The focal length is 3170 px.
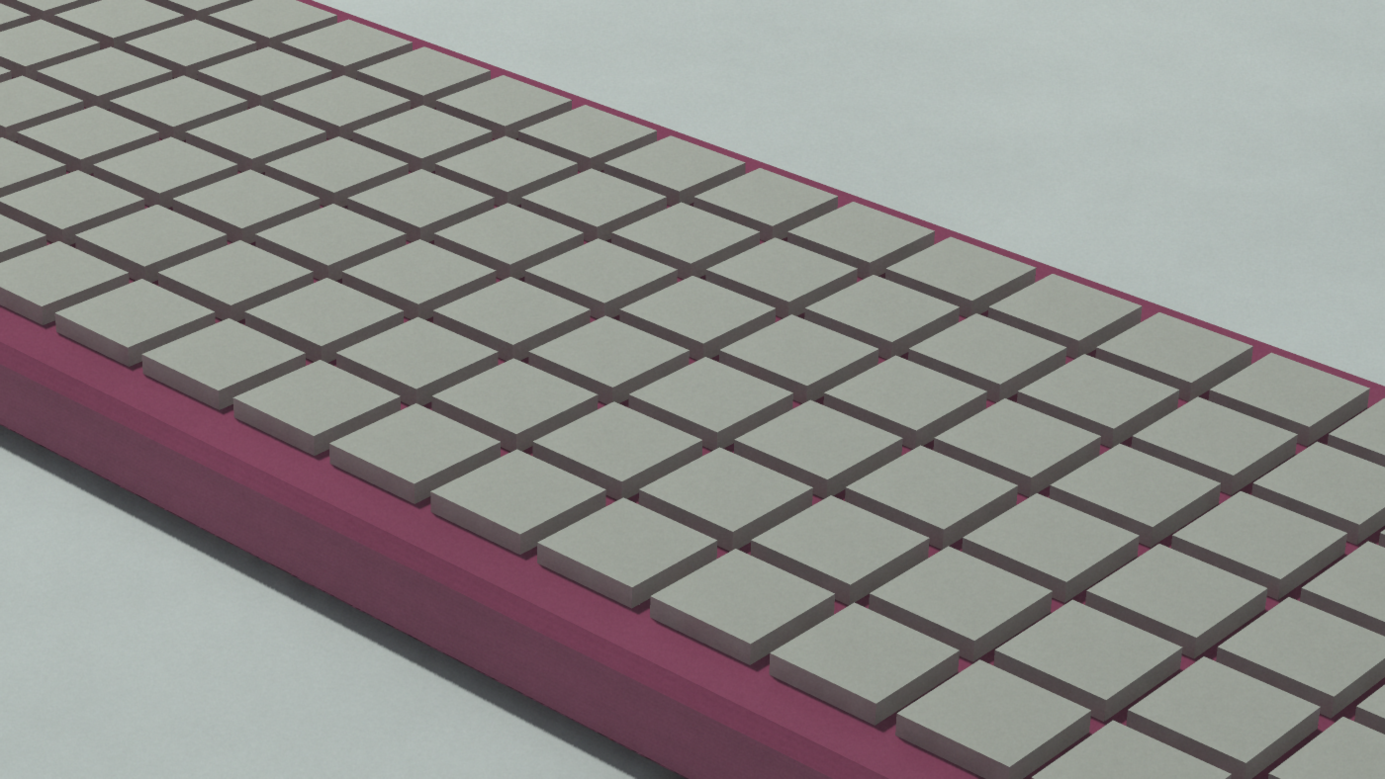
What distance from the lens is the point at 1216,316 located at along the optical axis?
500mm

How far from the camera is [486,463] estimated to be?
42.0cm

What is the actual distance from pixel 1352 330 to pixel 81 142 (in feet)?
0.67

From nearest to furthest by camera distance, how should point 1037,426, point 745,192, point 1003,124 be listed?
point 1037,426, point 745,192, point 1003,124

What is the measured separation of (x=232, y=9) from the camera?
56.3 cm

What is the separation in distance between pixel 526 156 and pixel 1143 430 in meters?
0.12

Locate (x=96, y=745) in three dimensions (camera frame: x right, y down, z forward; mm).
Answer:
(-72, 43, 384)

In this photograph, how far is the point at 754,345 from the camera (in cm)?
44.8

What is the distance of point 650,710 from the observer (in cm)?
37.8

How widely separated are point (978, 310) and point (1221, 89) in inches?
5.53

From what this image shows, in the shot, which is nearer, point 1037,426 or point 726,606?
point 726,606

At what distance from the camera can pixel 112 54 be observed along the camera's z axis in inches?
21.33

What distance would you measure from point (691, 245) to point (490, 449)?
0.07 m

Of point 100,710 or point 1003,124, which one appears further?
point 1003,124

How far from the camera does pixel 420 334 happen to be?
449 mm

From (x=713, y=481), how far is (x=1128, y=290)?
12.0cm

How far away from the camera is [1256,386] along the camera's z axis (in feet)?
1.45

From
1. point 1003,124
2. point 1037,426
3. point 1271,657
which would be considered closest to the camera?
point 1271,657

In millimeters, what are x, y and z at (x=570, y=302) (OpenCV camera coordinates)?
(-18, -13, 459)

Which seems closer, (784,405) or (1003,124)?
(784,405)

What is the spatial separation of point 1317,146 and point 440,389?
0.20 meters

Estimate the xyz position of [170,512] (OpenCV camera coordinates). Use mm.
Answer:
(-72, 17, 435)

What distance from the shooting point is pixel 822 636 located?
0.38 metres
